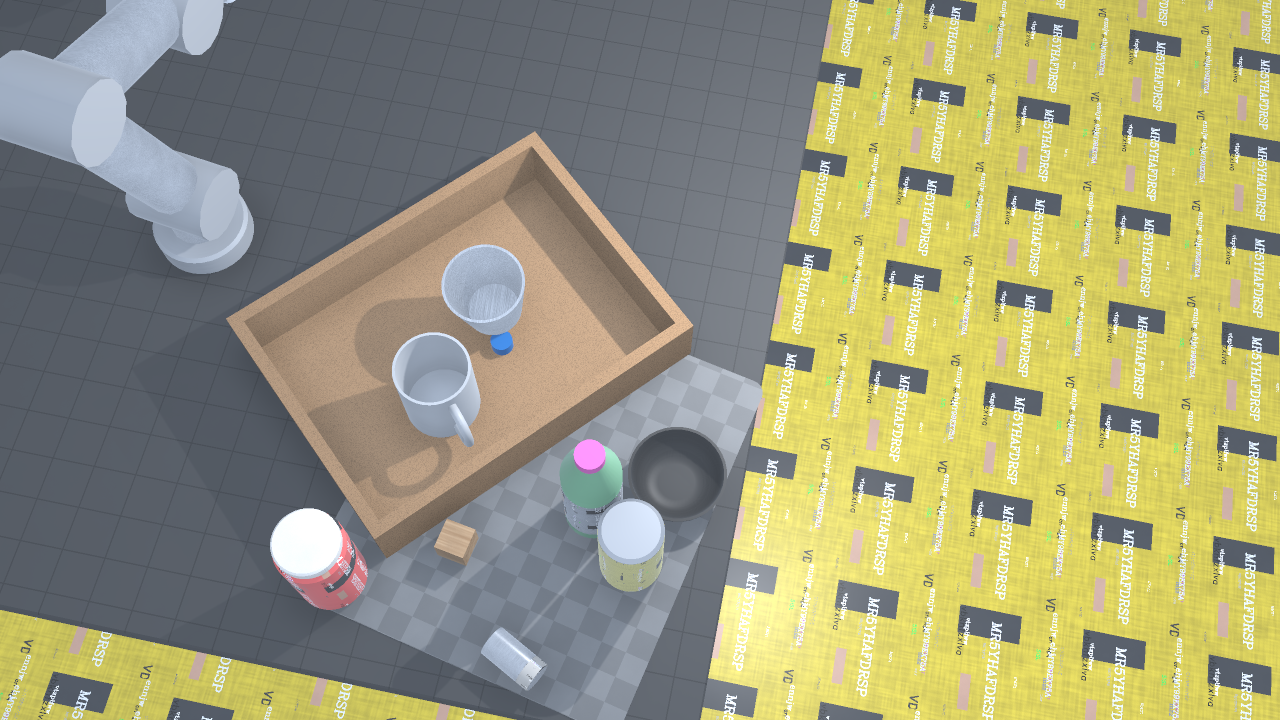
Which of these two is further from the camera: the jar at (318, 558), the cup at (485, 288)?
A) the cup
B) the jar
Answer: A) the cup
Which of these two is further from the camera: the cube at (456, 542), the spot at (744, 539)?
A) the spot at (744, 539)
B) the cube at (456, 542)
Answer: A) the spot at (744, 539)
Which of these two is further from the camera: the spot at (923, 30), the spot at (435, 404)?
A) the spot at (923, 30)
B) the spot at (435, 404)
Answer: A) the spot at (923, 30)
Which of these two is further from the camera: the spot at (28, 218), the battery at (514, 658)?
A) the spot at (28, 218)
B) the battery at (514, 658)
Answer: A) the spot at (28, 218)
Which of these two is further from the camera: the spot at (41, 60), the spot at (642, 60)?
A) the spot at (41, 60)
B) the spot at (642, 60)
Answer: B) the spot at (642, 60)
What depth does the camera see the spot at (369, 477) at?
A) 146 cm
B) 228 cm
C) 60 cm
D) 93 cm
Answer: A) 146 cm
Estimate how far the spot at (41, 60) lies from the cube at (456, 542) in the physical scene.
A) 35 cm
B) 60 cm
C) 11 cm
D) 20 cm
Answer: B) 60 cm
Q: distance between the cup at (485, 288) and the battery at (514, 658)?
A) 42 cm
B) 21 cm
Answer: A) 42 cm
